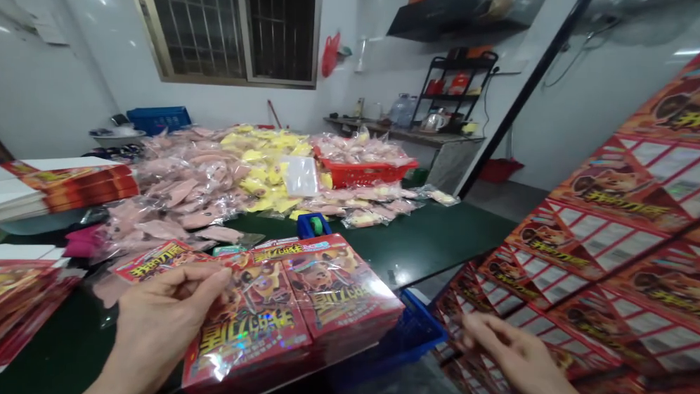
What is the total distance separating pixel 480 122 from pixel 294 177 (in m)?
1.821

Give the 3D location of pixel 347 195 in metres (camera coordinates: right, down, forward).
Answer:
(-0.009, -0.005, 0.667)

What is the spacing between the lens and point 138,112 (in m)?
1.228

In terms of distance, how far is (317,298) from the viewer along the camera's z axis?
0.755 feet

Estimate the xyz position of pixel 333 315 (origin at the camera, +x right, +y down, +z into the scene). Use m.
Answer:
(-0.017, 0.153, 0.215)

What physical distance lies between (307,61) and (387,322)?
114.88 inches

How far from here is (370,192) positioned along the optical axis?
2.304ft

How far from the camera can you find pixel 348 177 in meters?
0.785

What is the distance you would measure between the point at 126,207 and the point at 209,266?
423 millimetres

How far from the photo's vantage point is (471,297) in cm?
72.7

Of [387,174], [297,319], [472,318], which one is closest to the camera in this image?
[297,319]

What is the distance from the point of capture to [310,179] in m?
0.678

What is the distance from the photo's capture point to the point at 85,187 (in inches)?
15.45

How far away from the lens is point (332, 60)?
7.237 ft

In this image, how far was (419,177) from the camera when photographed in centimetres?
243.1

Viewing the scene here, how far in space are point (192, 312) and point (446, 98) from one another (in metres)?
2.354

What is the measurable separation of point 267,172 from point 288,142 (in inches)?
11.93

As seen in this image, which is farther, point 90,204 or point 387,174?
point 387,174

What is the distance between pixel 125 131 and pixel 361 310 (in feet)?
4.901

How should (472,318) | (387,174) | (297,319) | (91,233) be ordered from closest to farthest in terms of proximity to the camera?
(297,319), (472,318), (91,233), (387,174)

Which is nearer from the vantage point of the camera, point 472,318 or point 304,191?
point 472,318

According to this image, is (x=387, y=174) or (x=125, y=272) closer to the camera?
(x=125, y=272)

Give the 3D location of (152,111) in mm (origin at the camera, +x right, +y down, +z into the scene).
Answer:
(-1297, -757, 1285)
